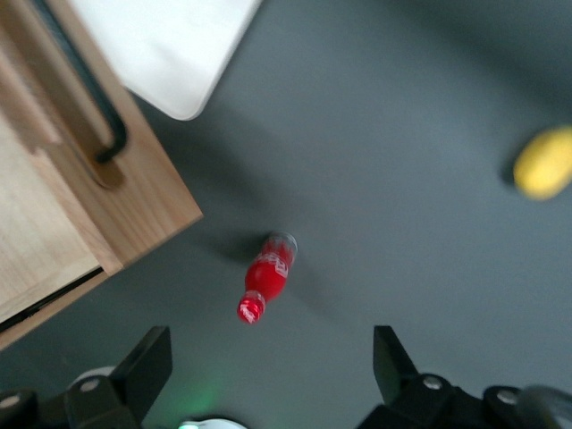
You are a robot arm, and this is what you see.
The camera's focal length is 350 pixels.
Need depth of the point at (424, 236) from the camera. Approx. 51.5 centimetres
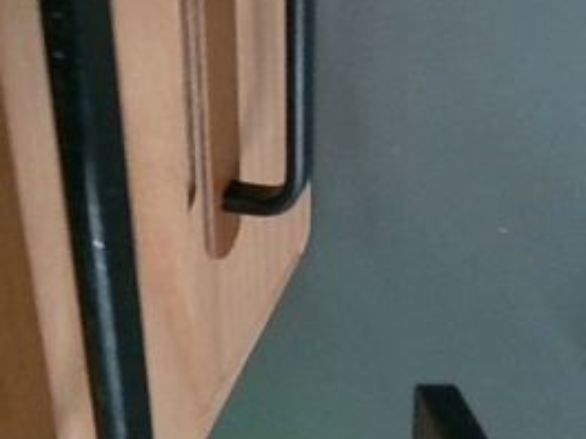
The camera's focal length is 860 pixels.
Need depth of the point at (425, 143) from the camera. Approx. 44.1 centimetres
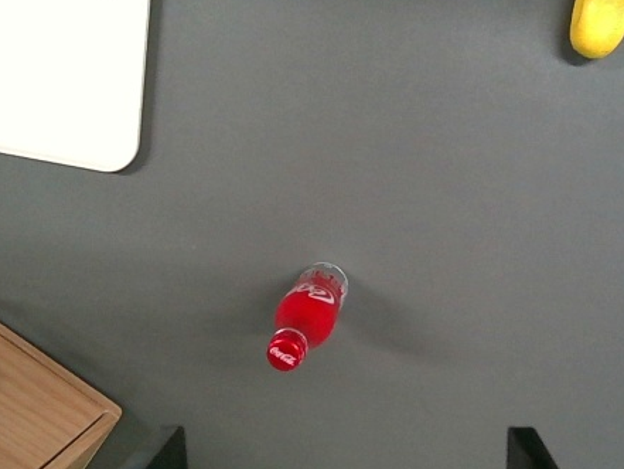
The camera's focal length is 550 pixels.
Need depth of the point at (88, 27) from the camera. Approx. 58.3 centimetres
